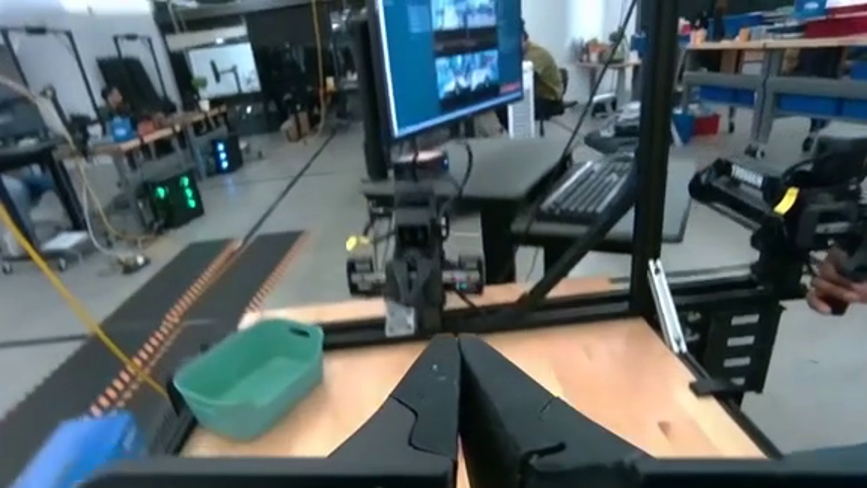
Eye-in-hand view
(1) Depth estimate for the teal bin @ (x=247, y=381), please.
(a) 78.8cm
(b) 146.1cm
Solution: (a) 78.8cm
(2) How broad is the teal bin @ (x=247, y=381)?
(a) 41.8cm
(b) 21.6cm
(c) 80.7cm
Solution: (b) 21.6cm
